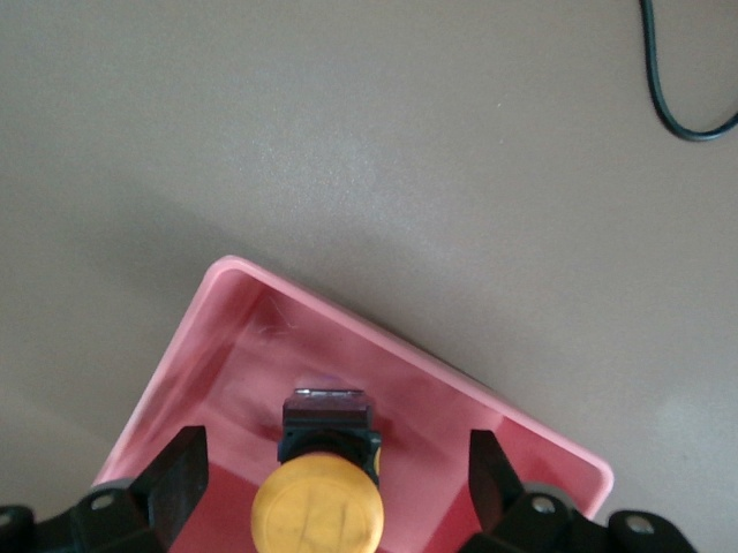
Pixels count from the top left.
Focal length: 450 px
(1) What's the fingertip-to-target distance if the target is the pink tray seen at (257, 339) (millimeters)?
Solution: 64 mm, roughly.
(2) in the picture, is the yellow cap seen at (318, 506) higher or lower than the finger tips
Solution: In the picture, the yellow cap seen at (318, 506) appears lower than the finger tips.
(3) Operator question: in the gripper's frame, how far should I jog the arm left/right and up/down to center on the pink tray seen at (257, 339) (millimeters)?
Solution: The gripper should go 40 mm left and 28 mm up.
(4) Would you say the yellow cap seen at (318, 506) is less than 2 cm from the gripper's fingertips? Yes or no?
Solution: no
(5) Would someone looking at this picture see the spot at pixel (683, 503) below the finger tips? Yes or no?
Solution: Yes.
